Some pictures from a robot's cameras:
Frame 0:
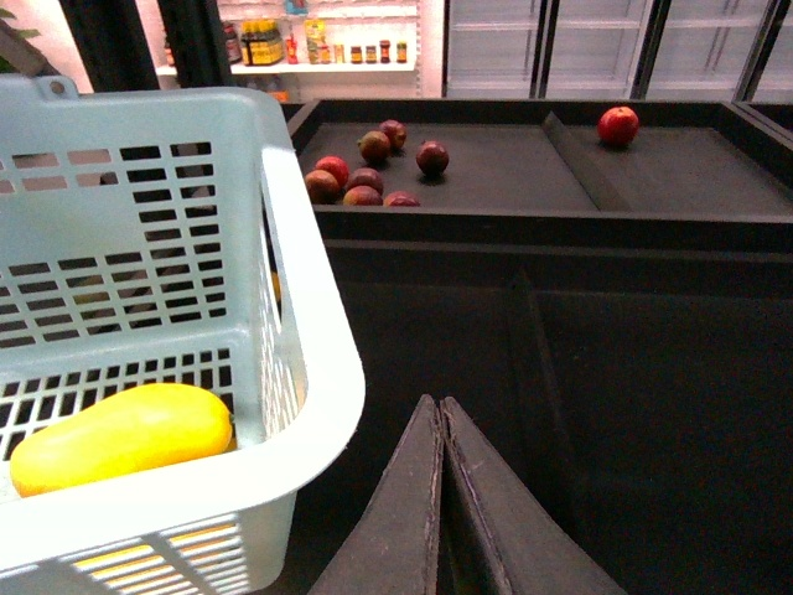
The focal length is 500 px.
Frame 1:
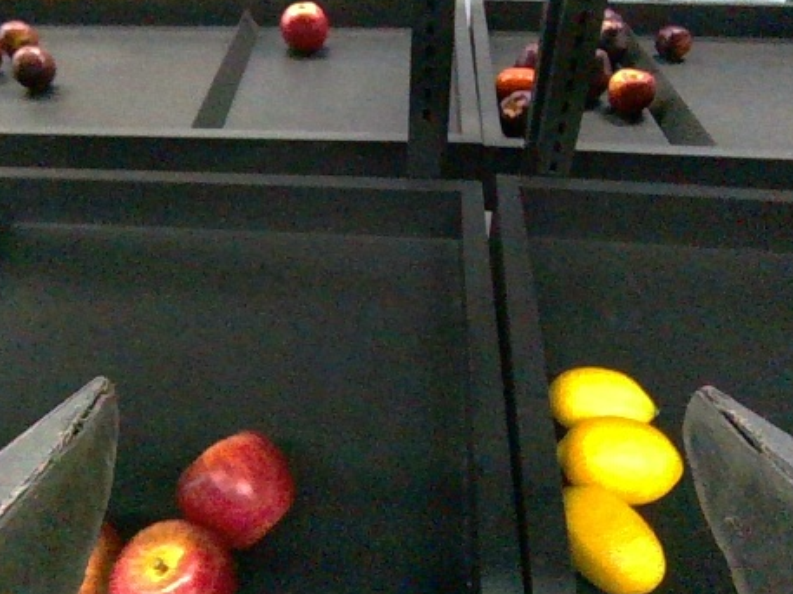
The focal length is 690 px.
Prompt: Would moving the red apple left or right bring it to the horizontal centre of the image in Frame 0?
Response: left

